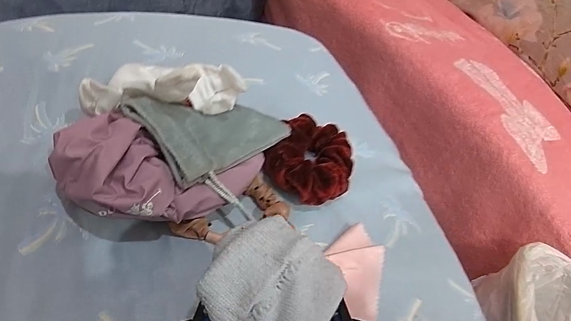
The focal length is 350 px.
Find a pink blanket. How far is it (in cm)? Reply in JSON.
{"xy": [464, 90], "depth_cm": 39.9}
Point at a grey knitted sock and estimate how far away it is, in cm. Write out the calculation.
Location: (266, 306)
Endpoints: (199, 300), (334, 314)
Size in pixels = √((334 - 199)² + (314 - 300)²) = 136 px
Real size ≈ 4.0 cm
Depth = focal length · real size / size in pixels = 350 · 4.0 / 136 = 10.3 cm
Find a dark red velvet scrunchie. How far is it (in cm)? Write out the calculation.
Location: (311, 166)
Endpoints: (281, 141), (348, 183)
Size in pixels = √((348 - 281)² + (183 - 141)²) = 79 px
Real size ≈ 5.8 cm
Depth = focal length · real size / size in pixels = 350 · 5.8 / 79 = 25.7 cm
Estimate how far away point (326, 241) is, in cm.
23.9
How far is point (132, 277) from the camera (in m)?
0.181
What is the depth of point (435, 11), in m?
0.639
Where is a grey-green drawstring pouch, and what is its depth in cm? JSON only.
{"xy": [209, 142], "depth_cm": 20.7}
